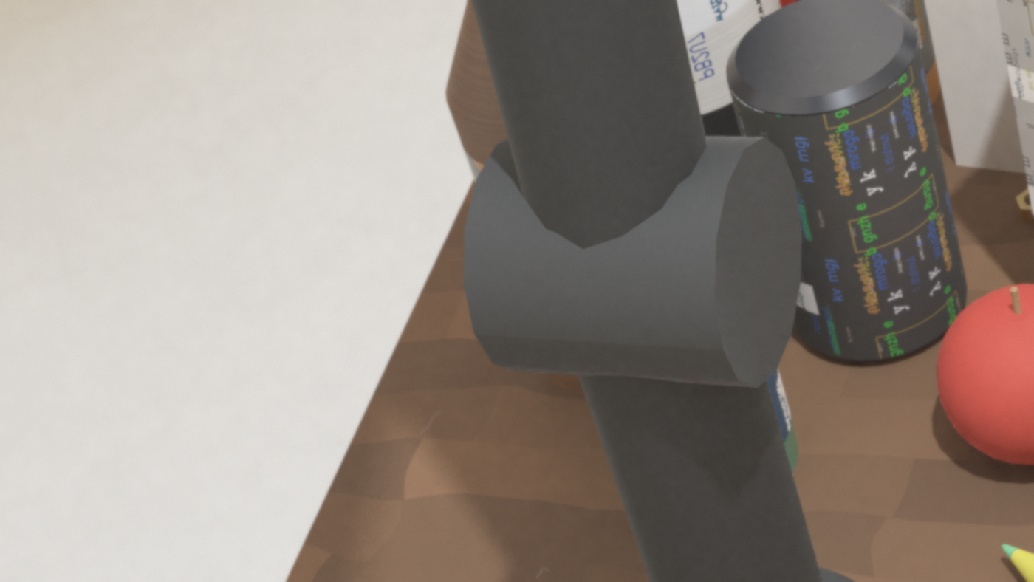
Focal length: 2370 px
### Straight-line distance, the point at (113, 43) to the point at (651, 283), in inches? No need to be exact.
approx 76 in

### Depth ordering question: the can at (856, 173) in front of the point at (699, 544) relative to the camera?
no

### Estimate the camera's range to the point at (329, 33). [inches] No need to be exact.
About 93 in from the camera.

### Determine whether the point at (730, 35) is positioned at a distance of less than 75 in from the camera.
yes

### Along the camera's optical axis, how much farther is the point at (113, 43) than the point at (529, 459), in inches? No need to be exact.
The point at (113, 43) sits 62 in further back.

### What distance is the point at (634, 569) from the camera at, in inches? No need to be exact.
The point at (634, 569) sits about 32 in away.

### If you stretched a string from the point at (529, 459) straight to the can at (856, 173), how long would it be, in inches? No need to be exact.
roughly 7 in

